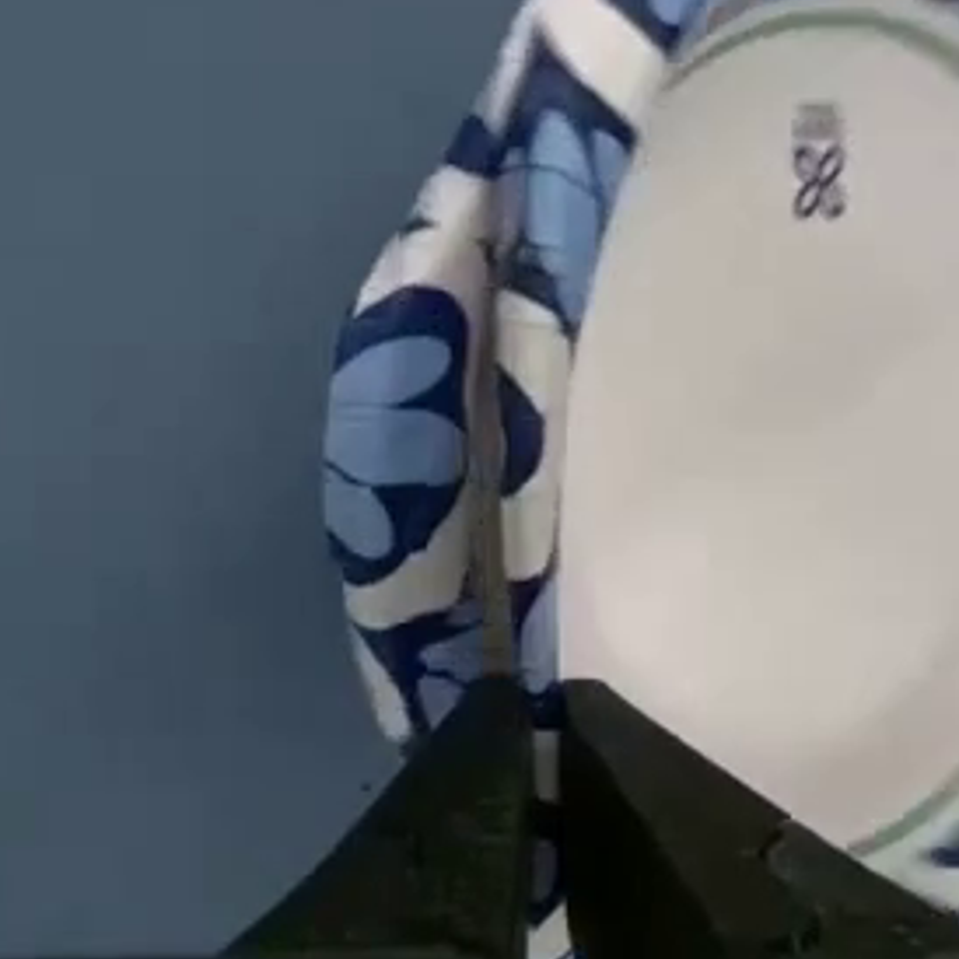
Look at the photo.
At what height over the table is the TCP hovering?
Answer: 90 mm
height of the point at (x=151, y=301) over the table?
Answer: 0 mm
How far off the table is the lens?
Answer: 193 mm
